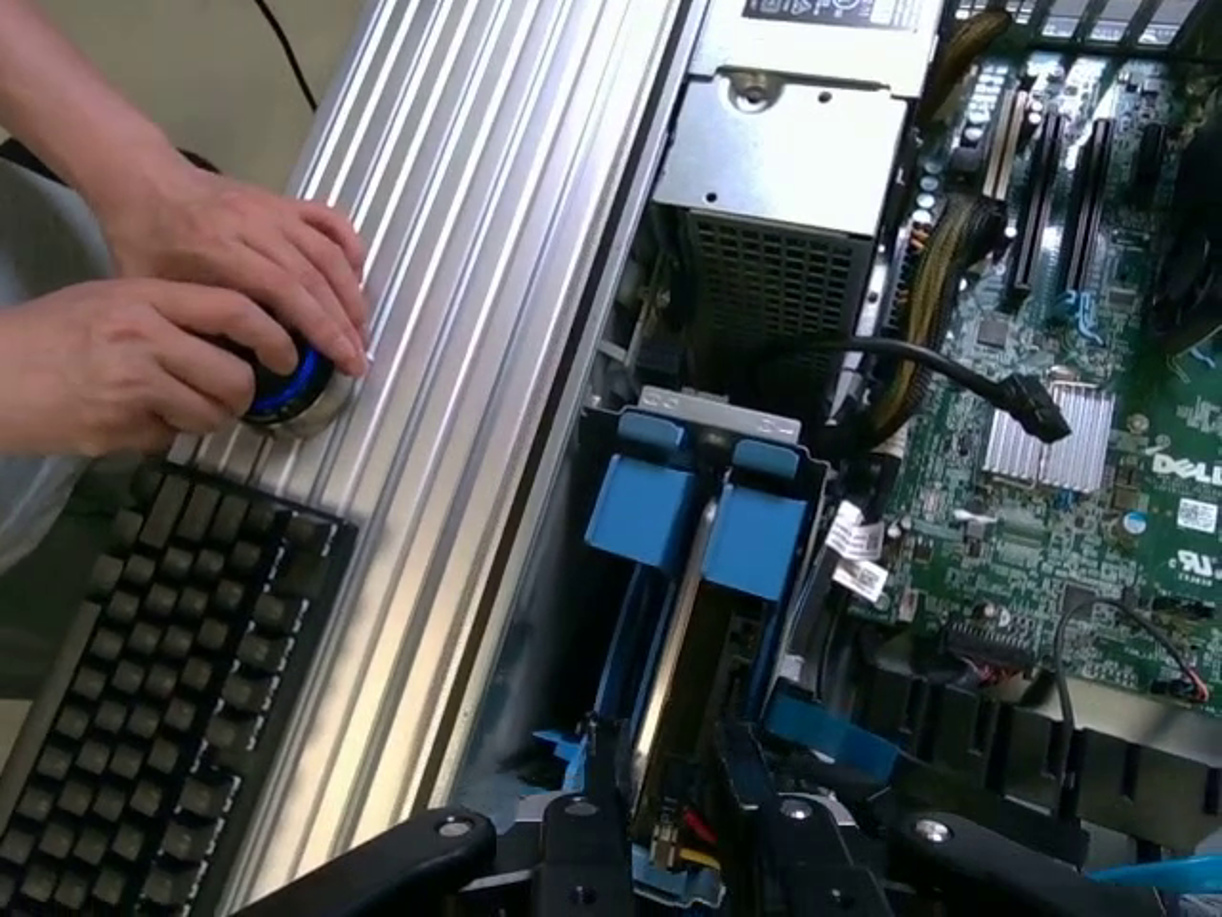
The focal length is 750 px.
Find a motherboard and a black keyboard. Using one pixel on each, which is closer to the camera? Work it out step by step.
Motherboard: at (1012, 530), depth ≈ 30.4 cm
Black keyboard: at (138, 768), depth ≈ 33.9 cm
Comparison: 30.4 < 33.9
Closer: motherboard
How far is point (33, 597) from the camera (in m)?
0.564
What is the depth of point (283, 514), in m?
0.359
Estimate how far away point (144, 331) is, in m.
0.319
